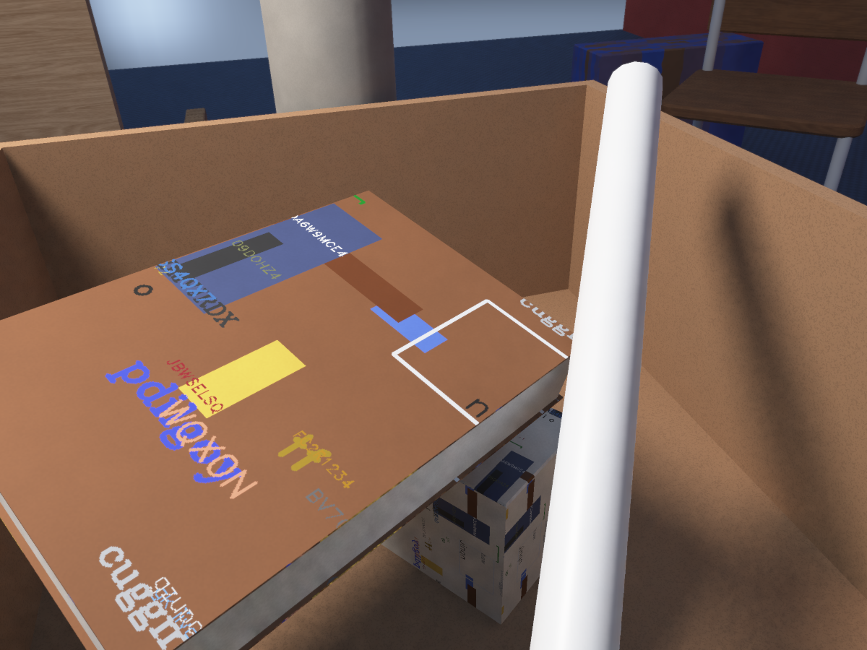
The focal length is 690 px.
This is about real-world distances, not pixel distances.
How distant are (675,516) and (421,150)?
285 mm

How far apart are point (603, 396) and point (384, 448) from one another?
75 mm

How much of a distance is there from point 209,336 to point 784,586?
292 millimetres

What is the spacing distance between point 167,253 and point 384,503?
32.3 cm

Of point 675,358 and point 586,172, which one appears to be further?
point 586,172

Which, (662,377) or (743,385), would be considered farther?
(662,377)

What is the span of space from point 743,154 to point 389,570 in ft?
0.920

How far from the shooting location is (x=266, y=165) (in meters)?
0.452

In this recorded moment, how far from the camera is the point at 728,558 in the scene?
1.135 ft

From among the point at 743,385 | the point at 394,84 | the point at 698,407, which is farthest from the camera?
the point at 394,84

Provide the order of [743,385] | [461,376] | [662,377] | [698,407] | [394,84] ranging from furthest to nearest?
[394,84], [662,377], [698,407], [743,385], [461,376]

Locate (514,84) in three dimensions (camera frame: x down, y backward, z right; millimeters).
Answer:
(-1289, -3688, 436)

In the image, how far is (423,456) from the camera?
20.8 cm

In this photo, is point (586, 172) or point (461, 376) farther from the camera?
point (586, 172)

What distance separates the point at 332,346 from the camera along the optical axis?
23.6cm

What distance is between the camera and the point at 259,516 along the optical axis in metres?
0.183

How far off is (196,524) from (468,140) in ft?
1.203

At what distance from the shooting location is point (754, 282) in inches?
14.15

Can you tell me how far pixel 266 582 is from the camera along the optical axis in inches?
6.74

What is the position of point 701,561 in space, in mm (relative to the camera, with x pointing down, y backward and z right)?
(119, -345, 135)

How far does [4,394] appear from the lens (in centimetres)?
19.7

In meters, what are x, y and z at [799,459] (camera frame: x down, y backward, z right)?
(0.069, -0.351, 0.187)

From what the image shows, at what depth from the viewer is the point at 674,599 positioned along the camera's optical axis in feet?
1.073
